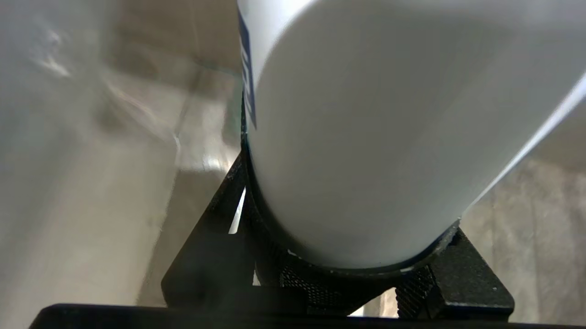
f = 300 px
**Question:** The spot at (176, 167) and the spot at (521, 193): which is further from the camera?
**Answer:** Looks like the spot at (521, 193).

**Question:** depth from camera for the spot at (523, 237)
(Unit: cm) A rough figure will do.
**Answer:** Depth: 49 centimeters.

**Question:** distance from camera to the spot at (552, 205), in cm? A rough figure will do.
**Answer:** It's about 53 centimeters away.

**Question:** What's the z-distance of the spot at (221, 22) from the camera, in cm? A rough figure will do.
**Answer:** It's 40 centimeters away.

**Question:** distance camera the spot at (495, 214)
(Unit: cm) A rough figure will do.
**Answer:** Looks like 49 centimeters.

**Question:** How far is the spot at (552, 205) away from the spot at (176, 167), in cm? A rough figure will do.
**Answer:** 65 centimeters or so.

**Question:** How far is the spot at (120, 234) from me, looking through this camera, in cm? A rough figure will do.
**Answer:** It's about 33 centimeters away.

